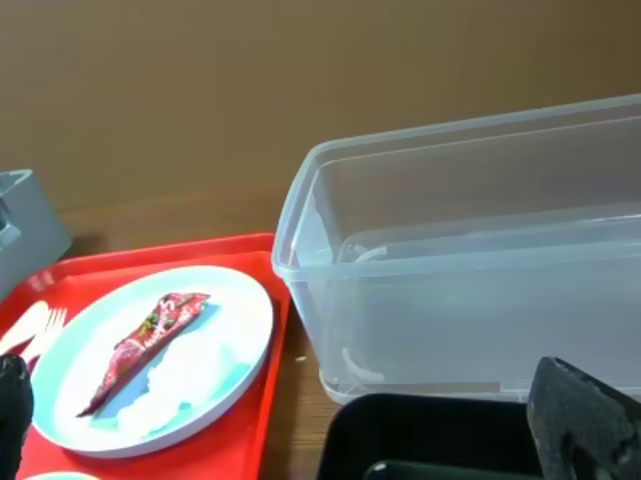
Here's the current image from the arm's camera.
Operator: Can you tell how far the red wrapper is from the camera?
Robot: roughly 16.9 inches
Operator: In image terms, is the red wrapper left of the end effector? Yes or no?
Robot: yes
